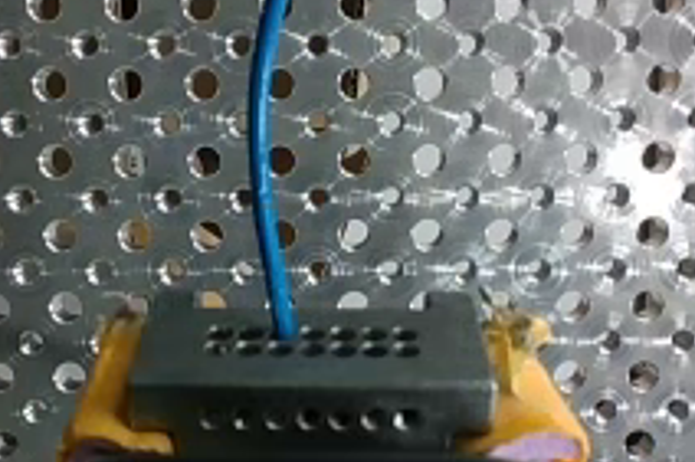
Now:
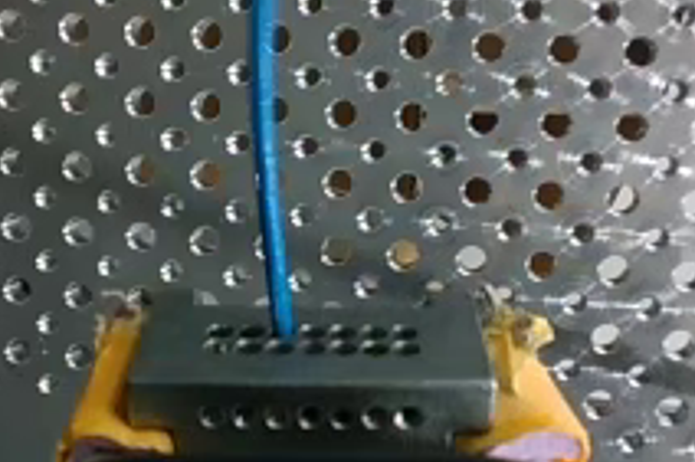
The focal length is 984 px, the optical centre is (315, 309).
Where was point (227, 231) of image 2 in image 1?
out of view
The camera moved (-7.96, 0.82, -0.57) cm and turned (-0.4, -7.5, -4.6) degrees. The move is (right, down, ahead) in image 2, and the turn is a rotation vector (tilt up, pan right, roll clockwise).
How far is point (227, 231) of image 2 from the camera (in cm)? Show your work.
In image 1: out of view, so can't triangulate
Estimated depth: about 30.5 cm
